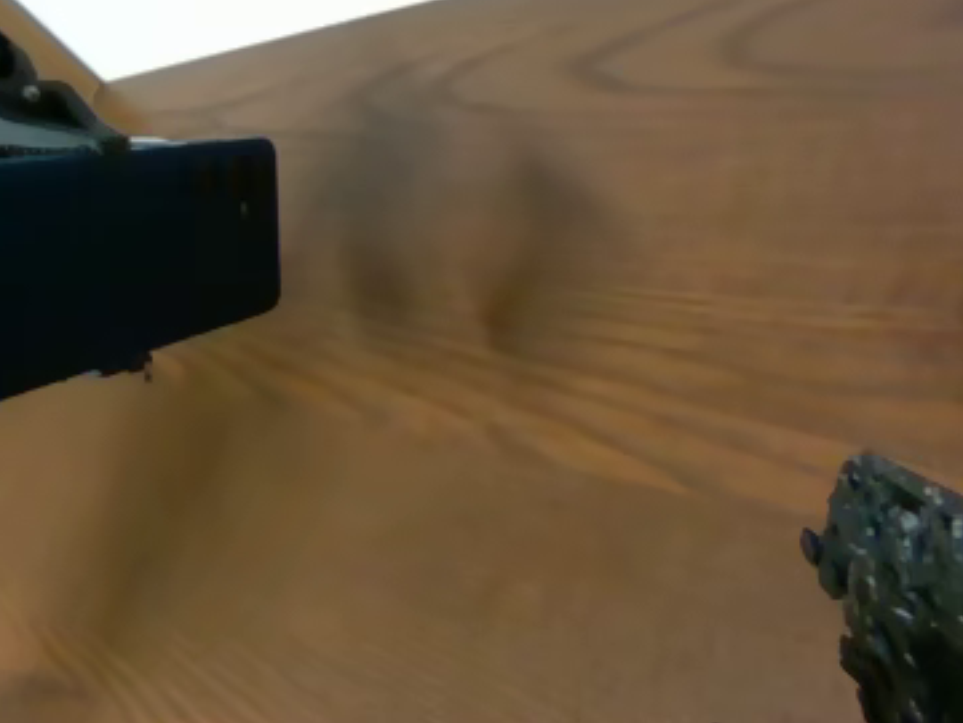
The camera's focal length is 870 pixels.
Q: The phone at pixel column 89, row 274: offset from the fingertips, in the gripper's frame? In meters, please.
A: 0.092 left; 0.058 down; 0.190 forward
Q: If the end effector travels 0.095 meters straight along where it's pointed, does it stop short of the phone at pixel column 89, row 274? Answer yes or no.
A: Yes.
